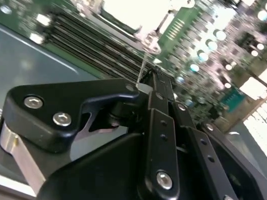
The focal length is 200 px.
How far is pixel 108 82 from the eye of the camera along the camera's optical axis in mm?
112

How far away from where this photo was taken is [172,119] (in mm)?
102

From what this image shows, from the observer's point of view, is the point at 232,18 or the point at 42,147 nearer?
the point at 42,147

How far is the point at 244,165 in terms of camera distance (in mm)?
97

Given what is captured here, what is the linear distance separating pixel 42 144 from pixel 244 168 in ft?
0.300

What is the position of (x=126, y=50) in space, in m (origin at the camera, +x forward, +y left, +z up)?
(0.214, 0.007, 0.053)

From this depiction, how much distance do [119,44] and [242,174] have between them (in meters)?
0.165

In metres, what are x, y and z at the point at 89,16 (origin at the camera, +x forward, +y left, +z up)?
(0.196, 0.043, 0.082)

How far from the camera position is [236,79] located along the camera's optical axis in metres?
0.215

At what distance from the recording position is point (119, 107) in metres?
0.110

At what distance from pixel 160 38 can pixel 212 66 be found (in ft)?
0.223

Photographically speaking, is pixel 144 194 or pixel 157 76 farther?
pixel 157 76

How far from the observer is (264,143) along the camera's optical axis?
0.581ft

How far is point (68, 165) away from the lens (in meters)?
0.066

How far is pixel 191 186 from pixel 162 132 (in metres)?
0.024

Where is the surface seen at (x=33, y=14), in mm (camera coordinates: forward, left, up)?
(203, 101, 86)

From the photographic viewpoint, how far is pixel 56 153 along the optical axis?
0.076 m

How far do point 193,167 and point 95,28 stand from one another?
0.559ft

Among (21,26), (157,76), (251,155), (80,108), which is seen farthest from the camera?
(21,26)

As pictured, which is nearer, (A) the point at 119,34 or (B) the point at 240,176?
(B) the point at 240,176

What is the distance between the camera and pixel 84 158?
0.070 m

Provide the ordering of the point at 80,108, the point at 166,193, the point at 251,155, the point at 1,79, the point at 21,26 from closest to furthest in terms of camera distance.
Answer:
the point at 166,193, the point at 80,108, the point at 251,155, the point at 21,26, the point at 1,79

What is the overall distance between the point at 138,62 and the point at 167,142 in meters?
0.149
